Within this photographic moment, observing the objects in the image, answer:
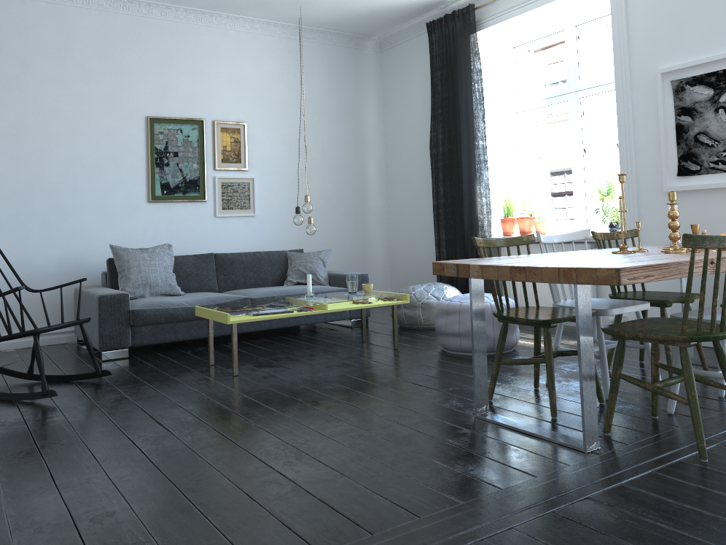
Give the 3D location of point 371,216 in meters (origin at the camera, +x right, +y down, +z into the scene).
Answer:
(0.10, -0.65, 7.37)

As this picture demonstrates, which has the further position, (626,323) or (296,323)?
(296,323)

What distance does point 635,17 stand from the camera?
15.2 ft

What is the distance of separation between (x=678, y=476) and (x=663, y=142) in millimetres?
2968

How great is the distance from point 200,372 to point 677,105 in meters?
3.76

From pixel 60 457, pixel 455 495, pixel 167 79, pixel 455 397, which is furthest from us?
pixel 167 79

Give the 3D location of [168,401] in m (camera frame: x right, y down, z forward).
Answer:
(-1.05, 0.69, 3.55)

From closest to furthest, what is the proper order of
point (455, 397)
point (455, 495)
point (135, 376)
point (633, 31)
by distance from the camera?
point (455, 495)
point (455, 397)
point (135, 376)
point (633, 31)

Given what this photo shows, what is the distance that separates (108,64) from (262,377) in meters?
3.50

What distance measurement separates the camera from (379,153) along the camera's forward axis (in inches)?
292

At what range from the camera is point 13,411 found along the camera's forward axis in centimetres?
348

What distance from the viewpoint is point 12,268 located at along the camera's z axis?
4.14 m

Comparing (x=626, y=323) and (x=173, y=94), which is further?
(x=173, y=94)

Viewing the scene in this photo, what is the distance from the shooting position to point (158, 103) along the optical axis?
235 inches

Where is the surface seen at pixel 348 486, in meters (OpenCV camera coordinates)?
(-0.05, 0.73, 2.31)

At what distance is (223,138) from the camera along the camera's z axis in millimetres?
6351

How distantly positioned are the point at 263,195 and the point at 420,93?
2030 mm

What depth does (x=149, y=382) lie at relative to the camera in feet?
13.2

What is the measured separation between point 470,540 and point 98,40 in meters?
5.44

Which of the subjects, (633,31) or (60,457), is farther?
(633,31)

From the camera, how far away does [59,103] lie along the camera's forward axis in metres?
5.51

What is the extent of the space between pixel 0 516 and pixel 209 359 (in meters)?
2.30

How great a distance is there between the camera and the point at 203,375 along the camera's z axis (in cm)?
417
